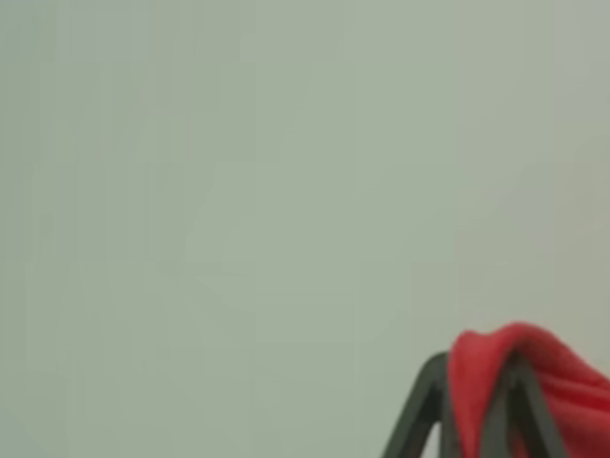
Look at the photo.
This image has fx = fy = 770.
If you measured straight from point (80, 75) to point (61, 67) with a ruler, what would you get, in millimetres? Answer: ~11 mm
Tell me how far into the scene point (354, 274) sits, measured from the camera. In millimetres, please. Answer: ~410 mm
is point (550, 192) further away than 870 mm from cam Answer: no
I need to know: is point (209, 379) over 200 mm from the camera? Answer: yes
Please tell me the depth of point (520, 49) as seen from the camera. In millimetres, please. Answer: ~405 mm
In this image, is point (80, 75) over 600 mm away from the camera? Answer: no
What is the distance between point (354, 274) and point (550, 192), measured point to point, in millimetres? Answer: ~115 mm
